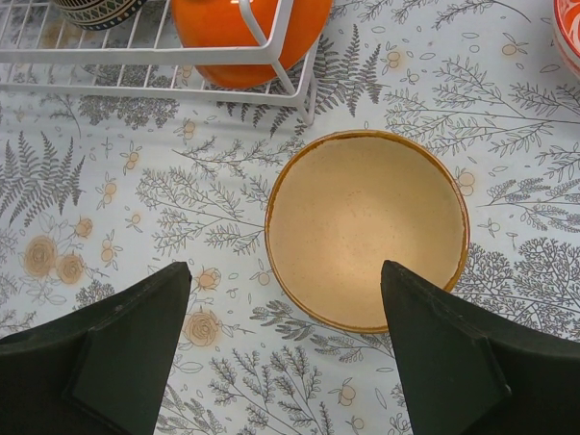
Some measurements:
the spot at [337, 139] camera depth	223 mm
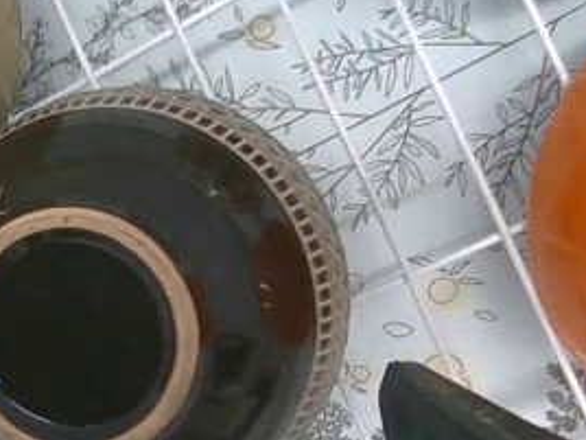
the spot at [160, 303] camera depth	166 mm
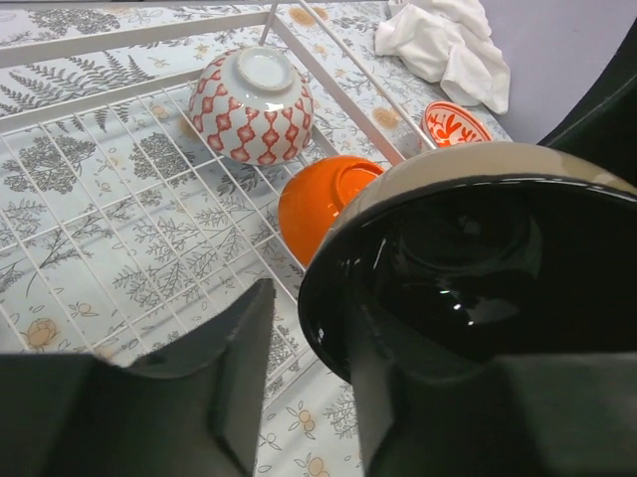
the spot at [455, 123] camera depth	528 mm
